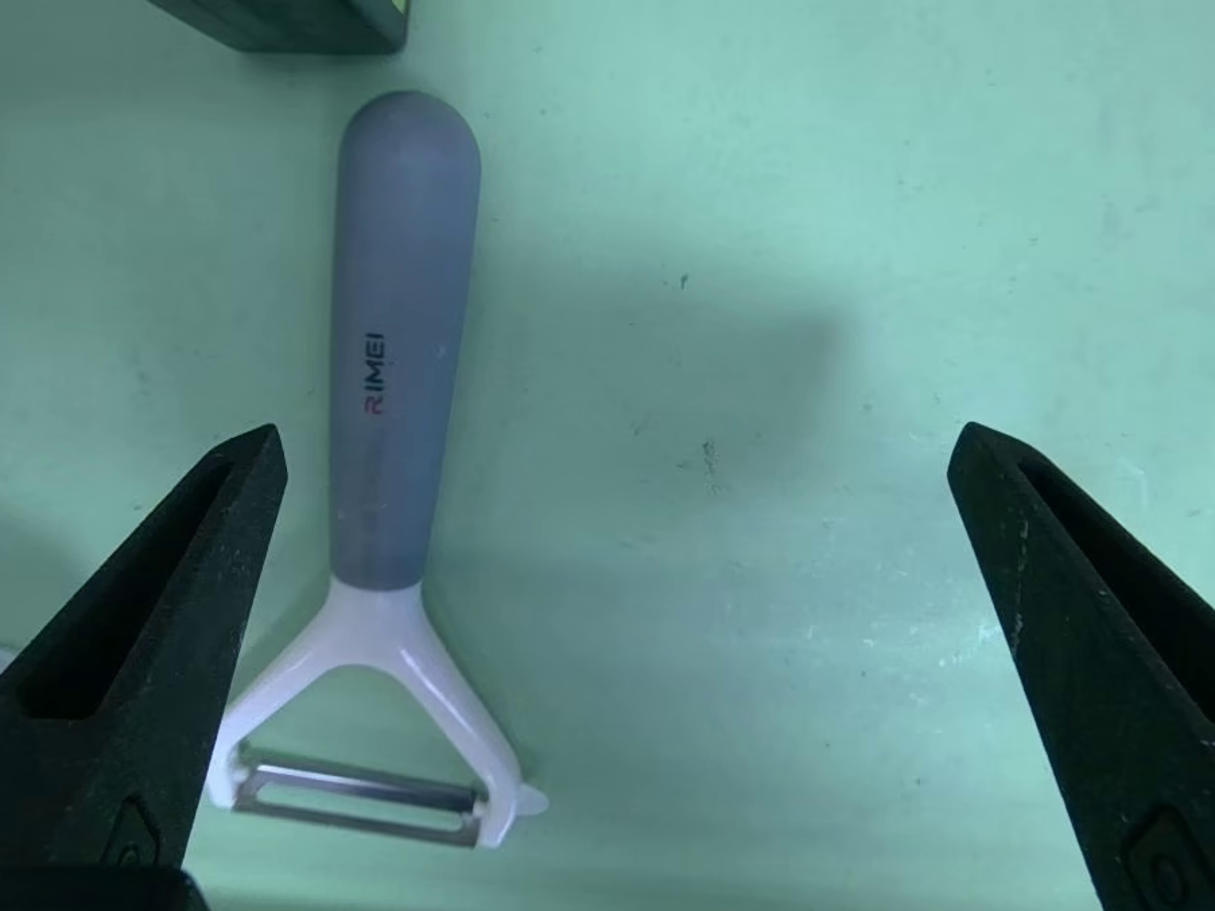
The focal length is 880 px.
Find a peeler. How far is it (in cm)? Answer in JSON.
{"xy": [398, 403], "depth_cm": 15.2}
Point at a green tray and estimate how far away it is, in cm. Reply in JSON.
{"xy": [881, 270], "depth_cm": 15.9}
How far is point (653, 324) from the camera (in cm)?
16.4
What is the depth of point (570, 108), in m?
0.158
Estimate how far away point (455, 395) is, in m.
0.171
